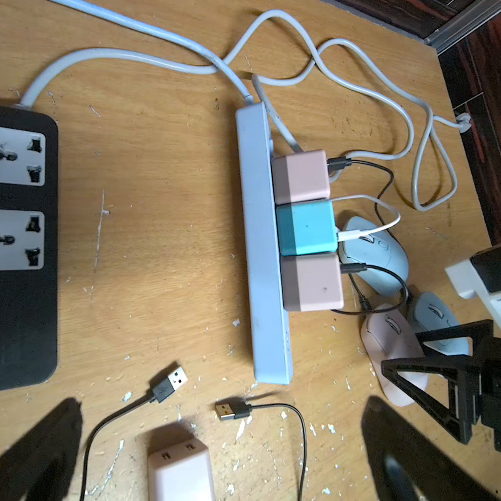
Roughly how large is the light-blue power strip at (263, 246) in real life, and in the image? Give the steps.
Real size ≈ 21.9 cm
Edge pixels: (253, 104), (274, 383)
Apparent size = sqrt((274 - 253)^2 + (383 - 104)^2) = 280 px
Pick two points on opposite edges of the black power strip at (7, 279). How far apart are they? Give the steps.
Real size ≈ 15.3 cm
Edge pixels: (2, 389), (15, 109)
Apparent size = sqrt((15 - 2)^2 + (389 - 109)^2) = 280 px
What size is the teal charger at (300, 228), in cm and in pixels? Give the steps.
Real size ≈ 4.4 cm
Edge pixels: (278, 231), (335, 225)
Apparent size = sqrt((335 - 278)^2 + (231 - 225)^2) = 57 px
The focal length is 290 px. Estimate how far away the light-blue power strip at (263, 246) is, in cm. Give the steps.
Depth = focal length * real size / apparent size = 290 * 21.9 / 280 = 22.7 cm
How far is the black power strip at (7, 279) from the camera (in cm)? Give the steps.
Depth = focal length * real size / apparent size = 290 * 15.3 / 280 = 15.8 cm
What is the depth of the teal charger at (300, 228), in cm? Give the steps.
Depth = focal length * real size / apparent size = 290 * 4.4 / 57 = 22.4 cm
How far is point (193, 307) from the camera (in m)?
0.241
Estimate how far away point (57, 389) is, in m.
0.188
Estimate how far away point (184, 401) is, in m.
0.224
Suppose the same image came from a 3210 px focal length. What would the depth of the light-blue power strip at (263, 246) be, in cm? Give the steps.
Depth = focal length * real size / apparent size = 3210 * 21.9 / 280 = 251.1 cm
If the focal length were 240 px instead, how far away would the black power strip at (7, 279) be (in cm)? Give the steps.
Depth = focal length * real size / apparent size = 240 * 15.3 / 280 = 13.1 cm
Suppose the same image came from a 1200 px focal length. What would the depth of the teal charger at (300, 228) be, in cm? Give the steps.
Depth = focal length * real size / apparent size = 1200 * 4.4 / 57 = 92.6 cm
